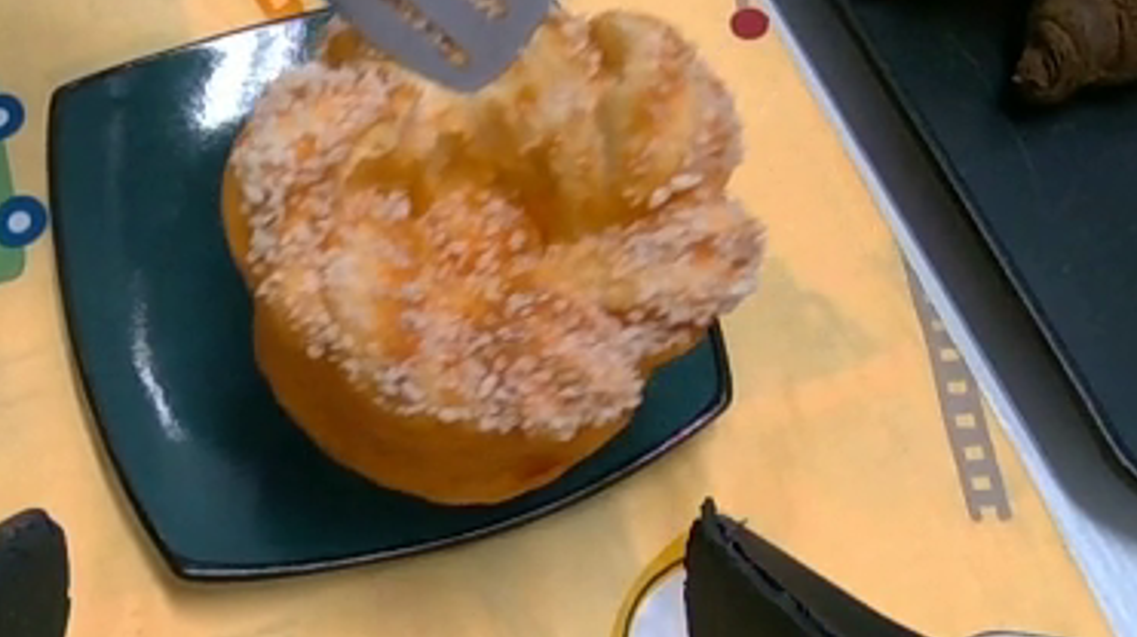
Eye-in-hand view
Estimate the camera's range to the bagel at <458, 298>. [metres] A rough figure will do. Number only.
0.27
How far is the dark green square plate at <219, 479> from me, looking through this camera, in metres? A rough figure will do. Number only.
0.34
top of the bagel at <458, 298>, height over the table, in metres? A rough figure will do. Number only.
0.12
